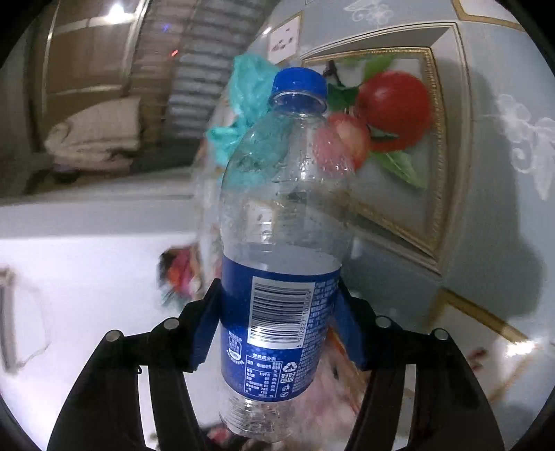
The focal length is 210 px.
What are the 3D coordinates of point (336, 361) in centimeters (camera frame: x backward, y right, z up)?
(-12.6, 4.4, -9.4)

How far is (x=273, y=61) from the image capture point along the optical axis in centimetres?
17.5

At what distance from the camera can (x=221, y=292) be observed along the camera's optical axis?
0.346ft

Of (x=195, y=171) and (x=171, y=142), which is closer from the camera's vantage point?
(x=195, y=171)

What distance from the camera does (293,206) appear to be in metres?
0.089

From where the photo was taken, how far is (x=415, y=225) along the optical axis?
85mm

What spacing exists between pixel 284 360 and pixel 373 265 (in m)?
0.068

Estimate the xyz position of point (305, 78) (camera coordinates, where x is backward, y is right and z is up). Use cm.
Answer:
(-9.1, 1.6, 7.9)

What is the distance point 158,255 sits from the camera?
1.234 metres

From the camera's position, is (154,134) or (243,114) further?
(154,134)

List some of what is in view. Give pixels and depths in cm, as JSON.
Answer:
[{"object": "empty plastic bottle", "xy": [280, 243], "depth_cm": 9.0}]

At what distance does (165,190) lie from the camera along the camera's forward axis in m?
1.292

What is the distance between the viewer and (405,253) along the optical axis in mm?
89

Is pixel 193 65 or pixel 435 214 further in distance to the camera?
pixel 193 65

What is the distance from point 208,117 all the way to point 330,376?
244.7 centimetres

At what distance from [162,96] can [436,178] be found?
232.0cm

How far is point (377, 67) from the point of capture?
8.6cm

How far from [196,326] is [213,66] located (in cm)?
222.7
